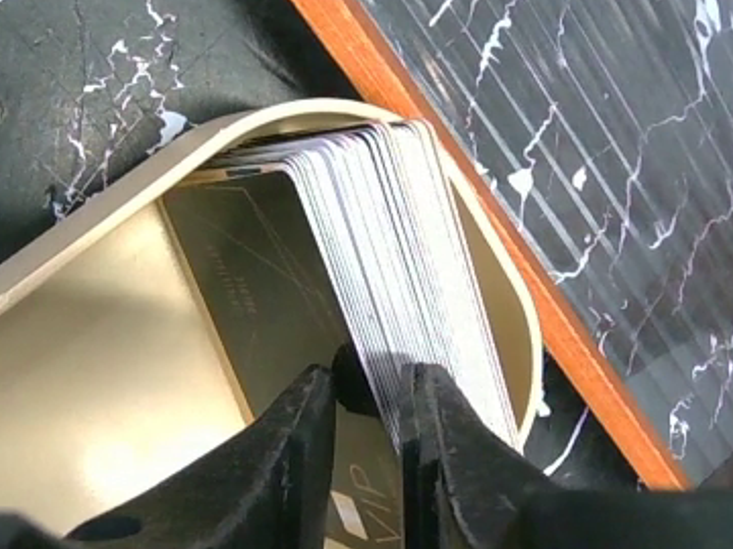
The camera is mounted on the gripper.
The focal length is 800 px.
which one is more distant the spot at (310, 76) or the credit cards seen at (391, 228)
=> the spot at (310, 76)
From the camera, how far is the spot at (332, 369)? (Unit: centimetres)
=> 15.1 cm
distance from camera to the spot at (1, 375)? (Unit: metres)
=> 0.175 m
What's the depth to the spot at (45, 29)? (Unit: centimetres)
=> 17.1 cm
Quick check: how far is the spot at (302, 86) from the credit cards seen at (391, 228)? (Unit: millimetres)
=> 67 mm
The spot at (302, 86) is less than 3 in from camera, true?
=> no
